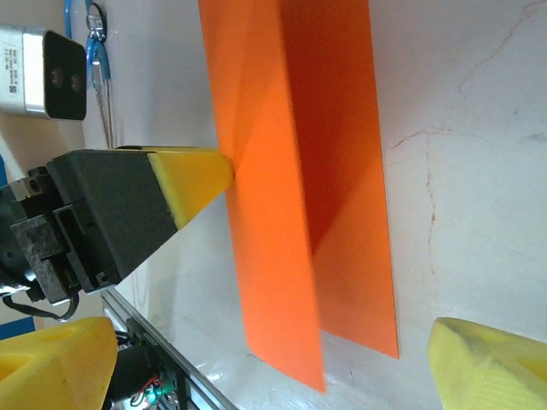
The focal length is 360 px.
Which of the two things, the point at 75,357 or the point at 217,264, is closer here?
the point at 75,357

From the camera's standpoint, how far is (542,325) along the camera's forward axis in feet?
0.398

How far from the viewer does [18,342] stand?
2.94 inches

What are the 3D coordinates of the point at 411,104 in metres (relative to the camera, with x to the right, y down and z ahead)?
(0.056, -0.041, 0.147)

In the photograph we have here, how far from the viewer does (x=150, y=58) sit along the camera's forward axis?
0.355 m

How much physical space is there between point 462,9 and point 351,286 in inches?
5.11

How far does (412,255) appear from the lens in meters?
0.157

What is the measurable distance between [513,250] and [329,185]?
0.288 feet

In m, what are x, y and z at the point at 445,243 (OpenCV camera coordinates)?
(0.069, 0.015, 0.144)

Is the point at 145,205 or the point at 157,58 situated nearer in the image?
the point at 145,205

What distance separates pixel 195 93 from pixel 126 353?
1.178 feet

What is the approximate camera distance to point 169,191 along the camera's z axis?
15.3 centimetres

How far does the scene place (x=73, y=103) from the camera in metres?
0.199

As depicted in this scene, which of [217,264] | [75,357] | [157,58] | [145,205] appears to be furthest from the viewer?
[157,58]

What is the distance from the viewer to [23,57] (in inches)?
6.68

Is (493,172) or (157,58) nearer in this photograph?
(493,172)

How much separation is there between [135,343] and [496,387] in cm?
54.4

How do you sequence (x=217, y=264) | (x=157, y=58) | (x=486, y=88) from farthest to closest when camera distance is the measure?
(x=157, y=58)
(x=217, y=264)
(x=486, y=88)

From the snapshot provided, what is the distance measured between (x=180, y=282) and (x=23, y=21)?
575mm

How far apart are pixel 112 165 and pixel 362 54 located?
0.120 m

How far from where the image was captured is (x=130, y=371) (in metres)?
0.446

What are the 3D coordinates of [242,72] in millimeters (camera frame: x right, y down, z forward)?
(-14, -61, 164)

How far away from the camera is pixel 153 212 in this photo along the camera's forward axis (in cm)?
15.3
